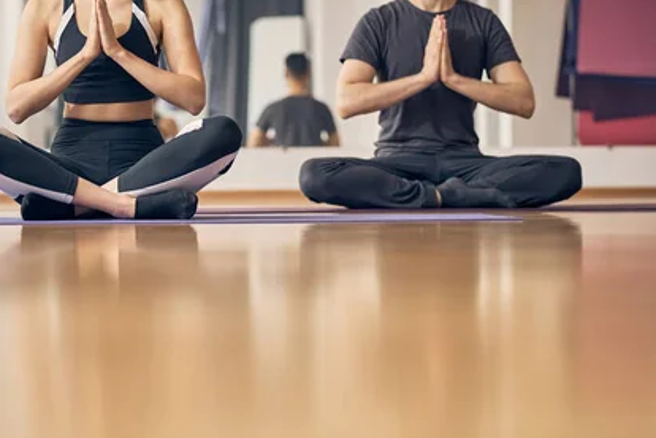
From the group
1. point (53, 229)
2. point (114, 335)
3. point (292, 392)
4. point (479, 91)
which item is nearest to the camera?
point (292, 392)

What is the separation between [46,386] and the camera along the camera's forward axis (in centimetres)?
59

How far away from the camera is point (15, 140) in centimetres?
292

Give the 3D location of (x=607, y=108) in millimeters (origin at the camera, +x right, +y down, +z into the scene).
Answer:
(1406, -553, 6579)

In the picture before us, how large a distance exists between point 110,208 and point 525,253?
1.41 m

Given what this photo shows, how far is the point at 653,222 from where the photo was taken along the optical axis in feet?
9.19

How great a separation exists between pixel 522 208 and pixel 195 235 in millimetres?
1774

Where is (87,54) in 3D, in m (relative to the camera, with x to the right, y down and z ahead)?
(-0.53, -0.36, 2.87)

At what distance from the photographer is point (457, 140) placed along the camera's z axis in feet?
12.7

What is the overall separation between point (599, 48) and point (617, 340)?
5.99 meters

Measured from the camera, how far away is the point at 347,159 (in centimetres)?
376

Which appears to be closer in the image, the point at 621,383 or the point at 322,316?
the point at 621,383

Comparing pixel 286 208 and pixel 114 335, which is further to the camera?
pixel 286 208

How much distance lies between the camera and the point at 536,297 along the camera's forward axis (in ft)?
3.44

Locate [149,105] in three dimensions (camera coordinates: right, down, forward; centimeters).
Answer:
(-43, -28, 318)

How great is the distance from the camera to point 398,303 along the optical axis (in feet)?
3.28

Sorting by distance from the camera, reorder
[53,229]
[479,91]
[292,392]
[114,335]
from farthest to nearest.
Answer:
1. [479,91]
2. [53,229]
3. [114,335]
4. [292,392]

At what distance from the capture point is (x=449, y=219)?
2858 mm

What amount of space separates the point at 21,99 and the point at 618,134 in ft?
13.7

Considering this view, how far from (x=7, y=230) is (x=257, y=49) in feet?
11.9

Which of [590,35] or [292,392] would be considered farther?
[590,35]

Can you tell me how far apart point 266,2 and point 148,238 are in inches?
159

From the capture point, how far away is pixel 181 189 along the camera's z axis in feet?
9.69
